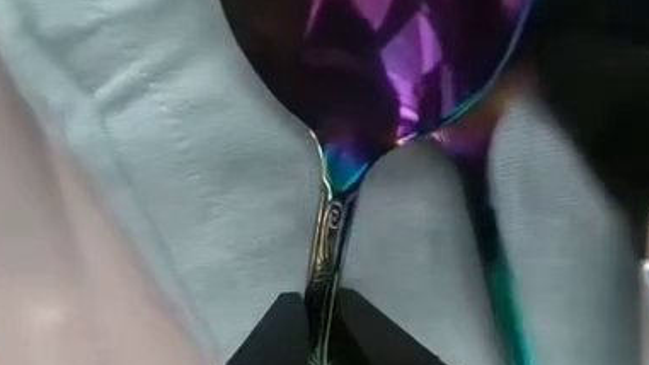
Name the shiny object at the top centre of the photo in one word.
Spoon
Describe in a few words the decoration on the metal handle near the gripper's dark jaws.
Raised swirling scrollwork
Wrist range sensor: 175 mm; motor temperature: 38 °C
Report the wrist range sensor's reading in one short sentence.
The wrist range sensor reads 175 mm.
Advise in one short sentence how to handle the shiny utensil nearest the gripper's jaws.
Grip it gently by the narrow handle so the shiny finish isn't scratched.
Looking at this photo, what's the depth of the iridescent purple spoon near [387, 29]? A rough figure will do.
9 centimeters
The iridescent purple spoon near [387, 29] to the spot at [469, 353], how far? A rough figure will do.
6 centimeters
